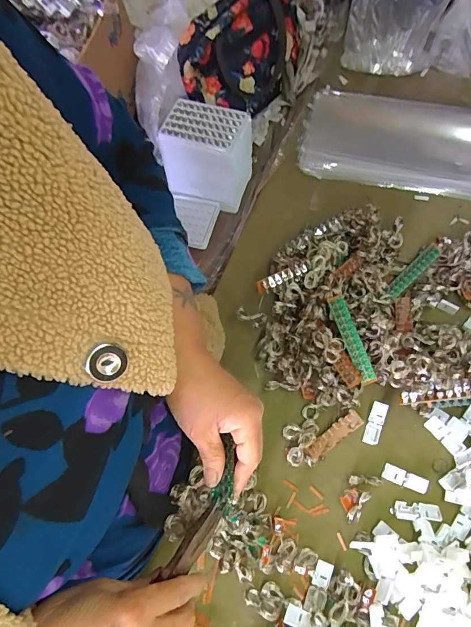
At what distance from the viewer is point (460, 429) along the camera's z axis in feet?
1.494

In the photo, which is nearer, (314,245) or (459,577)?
(459,577)

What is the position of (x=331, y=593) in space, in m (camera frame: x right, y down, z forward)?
(0.111, 0.323, 0.392)

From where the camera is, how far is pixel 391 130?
0.693 m

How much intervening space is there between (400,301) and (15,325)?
0.487 m

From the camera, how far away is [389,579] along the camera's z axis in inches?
15.04

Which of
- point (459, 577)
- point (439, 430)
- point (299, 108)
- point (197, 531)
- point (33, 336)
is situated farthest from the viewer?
point (299, 108)

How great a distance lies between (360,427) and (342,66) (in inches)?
26.87

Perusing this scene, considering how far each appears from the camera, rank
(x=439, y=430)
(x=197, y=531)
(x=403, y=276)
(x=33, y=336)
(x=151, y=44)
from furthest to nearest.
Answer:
(x=151, y=44) > (x=403, y=276) > (x=439, y=430) > (x=197, y=531) > (x=33, y=336)

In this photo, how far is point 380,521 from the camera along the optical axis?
1.384ft

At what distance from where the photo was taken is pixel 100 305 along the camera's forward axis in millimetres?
238

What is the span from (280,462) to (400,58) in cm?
75.0

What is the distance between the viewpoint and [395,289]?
562mm

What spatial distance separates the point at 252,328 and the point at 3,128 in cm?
40.8

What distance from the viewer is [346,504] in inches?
16.94

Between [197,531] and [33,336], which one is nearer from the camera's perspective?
[33,336]

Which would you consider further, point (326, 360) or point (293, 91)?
point (293, 91)

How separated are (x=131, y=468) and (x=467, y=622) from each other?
383 mm

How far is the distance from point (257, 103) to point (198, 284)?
1.688 ft

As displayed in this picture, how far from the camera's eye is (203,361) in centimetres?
32.5

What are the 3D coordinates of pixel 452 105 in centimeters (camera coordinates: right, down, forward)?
(37.3, -34.1, 67.8)

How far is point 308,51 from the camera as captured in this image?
2.601 ft

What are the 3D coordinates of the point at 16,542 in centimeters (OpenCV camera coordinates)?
(-12.1, 13.0, 21.5)
